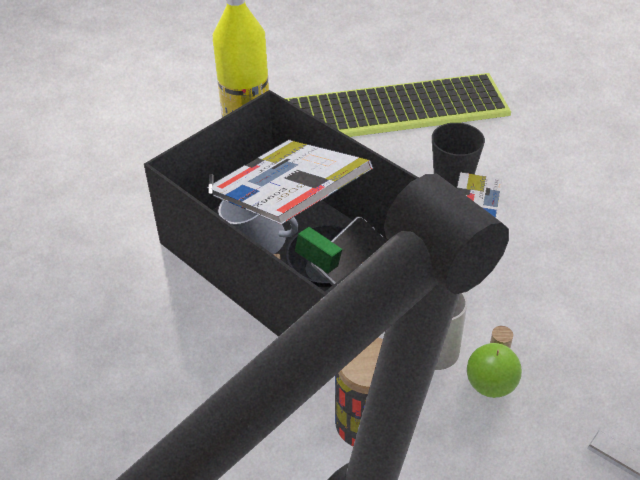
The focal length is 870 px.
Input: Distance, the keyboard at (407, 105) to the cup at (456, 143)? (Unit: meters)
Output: 0.20 metres
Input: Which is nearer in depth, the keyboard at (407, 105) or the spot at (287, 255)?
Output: The spot at (287, 255)
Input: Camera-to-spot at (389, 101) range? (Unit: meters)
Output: 1.66 metres
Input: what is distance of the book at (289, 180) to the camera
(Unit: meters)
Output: 1.25 metres
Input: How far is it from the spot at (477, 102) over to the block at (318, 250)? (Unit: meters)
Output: 0.60 metres
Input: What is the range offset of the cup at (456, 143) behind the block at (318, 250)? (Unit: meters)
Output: 0.27 metres
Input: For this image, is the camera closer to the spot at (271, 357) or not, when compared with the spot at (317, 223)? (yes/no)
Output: Yes
